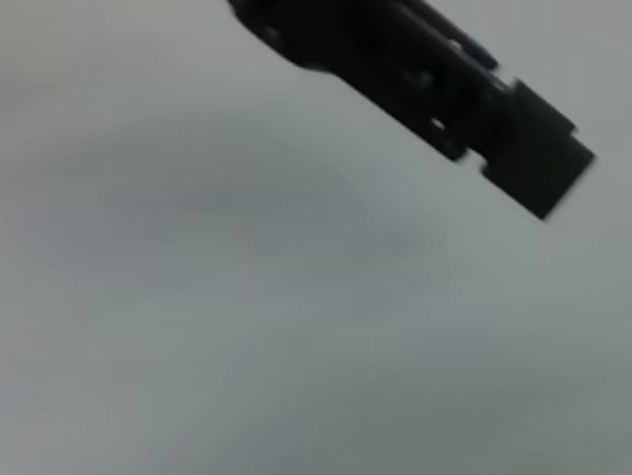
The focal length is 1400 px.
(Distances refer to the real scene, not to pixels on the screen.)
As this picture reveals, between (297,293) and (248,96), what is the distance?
0.107 metres

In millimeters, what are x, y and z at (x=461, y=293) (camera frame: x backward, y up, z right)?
(-454, -18, 47)

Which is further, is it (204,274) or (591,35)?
(591,35)

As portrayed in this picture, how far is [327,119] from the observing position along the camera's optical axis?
0.524 m

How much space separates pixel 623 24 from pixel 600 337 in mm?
171

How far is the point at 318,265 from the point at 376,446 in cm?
8.0

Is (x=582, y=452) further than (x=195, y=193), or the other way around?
(x=195, y=193)

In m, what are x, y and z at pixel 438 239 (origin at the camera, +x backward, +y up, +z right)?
(-0.473, -0.001, 0.041)

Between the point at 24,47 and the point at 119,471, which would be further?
the point at 24,47

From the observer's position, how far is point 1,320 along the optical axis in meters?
0.457

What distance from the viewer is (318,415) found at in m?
0.419

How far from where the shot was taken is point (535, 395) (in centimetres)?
41.9

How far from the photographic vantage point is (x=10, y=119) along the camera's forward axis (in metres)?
0.533

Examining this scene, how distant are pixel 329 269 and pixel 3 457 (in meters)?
0.120

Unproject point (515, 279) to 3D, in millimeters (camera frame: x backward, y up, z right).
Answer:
(-457, -14, 65)

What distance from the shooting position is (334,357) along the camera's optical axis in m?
0.436

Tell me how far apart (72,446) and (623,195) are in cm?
20.5

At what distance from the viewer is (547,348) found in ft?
1.422

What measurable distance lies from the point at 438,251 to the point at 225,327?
0.076 m

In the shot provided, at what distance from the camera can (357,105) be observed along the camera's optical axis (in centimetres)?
52.9

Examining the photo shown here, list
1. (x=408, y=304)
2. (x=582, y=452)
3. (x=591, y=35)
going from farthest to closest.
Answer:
(x=591, y=35), (x=408, y=304), (x=582, y=452)

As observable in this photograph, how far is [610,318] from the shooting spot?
441mm

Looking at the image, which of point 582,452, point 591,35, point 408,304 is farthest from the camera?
point 591,35
